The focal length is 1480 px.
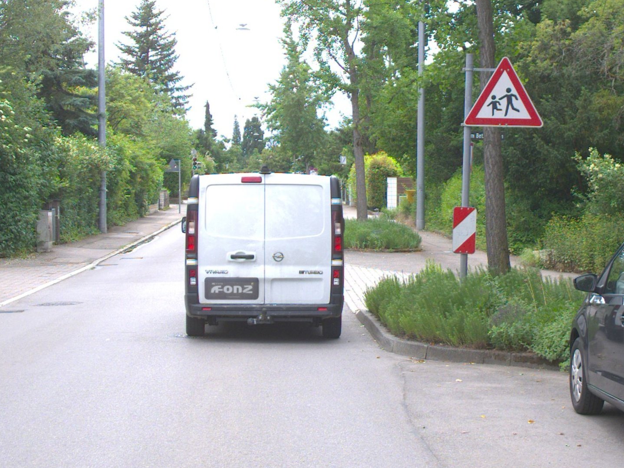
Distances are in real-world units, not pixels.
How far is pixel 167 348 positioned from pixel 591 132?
23679mm

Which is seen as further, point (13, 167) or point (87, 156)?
point (87, 156)

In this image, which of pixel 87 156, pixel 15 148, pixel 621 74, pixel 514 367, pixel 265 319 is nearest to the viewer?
pixel 514 367

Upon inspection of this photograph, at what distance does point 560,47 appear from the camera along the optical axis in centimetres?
4057

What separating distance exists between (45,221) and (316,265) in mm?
22740

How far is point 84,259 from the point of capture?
37.1m

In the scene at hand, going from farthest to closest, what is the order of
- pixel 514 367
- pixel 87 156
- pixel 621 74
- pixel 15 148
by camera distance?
pixel 87 156
pixel 621 74
pixel 15 148
pixel 514 367

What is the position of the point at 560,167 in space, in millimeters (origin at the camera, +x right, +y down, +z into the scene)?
(6549, -1748, 39157)

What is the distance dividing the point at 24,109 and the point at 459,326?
2159 cm

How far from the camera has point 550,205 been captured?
4093 cm

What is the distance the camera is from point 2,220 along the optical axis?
35.8 m

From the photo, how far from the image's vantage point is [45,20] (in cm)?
3753

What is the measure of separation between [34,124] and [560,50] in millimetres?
13790

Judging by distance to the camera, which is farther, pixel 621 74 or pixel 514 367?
pixel 621 74

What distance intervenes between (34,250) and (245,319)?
72.6ft

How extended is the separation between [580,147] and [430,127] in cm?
2195

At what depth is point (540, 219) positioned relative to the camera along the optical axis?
39881 mm

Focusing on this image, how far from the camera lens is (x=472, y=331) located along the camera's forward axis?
15.1m

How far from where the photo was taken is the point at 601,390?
1079cm

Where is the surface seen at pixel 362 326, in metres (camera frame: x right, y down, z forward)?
(0.65, 1.19, 19.33)

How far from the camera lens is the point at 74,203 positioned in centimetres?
4484

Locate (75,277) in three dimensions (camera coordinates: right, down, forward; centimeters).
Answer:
(-485, 89, 3035)

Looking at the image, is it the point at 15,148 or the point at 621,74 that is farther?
the point at 621,74
